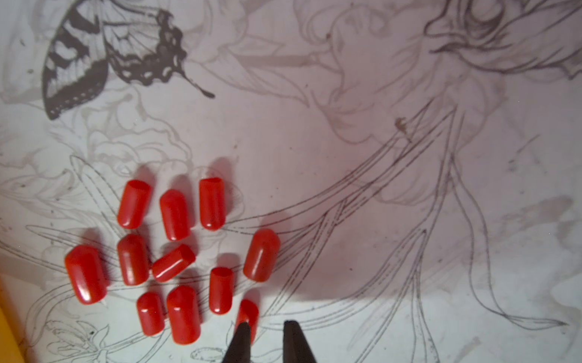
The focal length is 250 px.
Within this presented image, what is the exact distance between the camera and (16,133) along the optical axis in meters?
0.09

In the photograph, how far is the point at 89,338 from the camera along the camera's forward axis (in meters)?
0.12

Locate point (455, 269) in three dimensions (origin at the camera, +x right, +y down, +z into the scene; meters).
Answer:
(0.063, 0.032, 0.103)

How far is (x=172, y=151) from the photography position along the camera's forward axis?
93 mm

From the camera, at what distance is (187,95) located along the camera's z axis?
0.291 ft

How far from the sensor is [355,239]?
3.95 inches

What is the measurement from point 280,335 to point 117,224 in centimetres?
8.5

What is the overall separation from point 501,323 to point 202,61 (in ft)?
0.49

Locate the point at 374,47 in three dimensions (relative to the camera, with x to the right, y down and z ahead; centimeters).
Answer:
(2.6, -4.0, 8.5)

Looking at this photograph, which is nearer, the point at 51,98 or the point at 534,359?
the point at 51,98

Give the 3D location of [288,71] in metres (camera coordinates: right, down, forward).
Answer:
(-0.001, -0.034, 0.087)

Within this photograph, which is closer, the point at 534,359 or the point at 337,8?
the point at 337,8

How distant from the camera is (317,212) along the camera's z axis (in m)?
0.10

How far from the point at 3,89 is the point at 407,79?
148 mm

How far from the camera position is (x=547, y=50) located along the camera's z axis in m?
0.09

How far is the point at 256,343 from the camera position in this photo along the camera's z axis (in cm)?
11.3

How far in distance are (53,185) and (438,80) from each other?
0.15m

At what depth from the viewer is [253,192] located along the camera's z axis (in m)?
0.10

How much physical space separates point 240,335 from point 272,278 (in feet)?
0.09

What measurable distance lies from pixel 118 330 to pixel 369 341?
119mm
